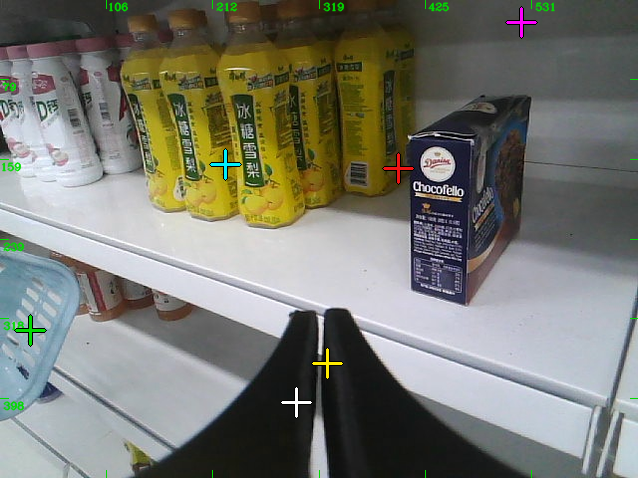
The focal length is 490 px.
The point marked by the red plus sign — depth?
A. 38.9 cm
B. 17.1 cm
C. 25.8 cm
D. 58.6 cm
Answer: D. 58.6 cm
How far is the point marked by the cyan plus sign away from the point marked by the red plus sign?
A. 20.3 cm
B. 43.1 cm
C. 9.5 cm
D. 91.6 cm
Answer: A. 20.3 cm
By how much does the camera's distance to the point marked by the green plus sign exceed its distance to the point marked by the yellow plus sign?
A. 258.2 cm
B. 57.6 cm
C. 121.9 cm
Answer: B. 57.6 cm
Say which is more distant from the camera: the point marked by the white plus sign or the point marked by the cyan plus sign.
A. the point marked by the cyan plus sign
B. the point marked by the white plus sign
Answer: A. the point marked by the cyan plus sign
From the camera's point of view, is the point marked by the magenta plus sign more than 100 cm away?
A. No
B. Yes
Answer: A. No
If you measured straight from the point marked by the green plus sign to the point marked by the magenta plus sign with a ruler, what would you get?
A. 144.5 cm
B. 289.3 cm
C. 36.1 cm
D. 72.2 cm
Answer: D. 72.2 cm
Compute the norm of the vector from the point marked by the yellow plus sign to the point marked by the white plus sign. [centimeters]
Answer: 2.3 cm
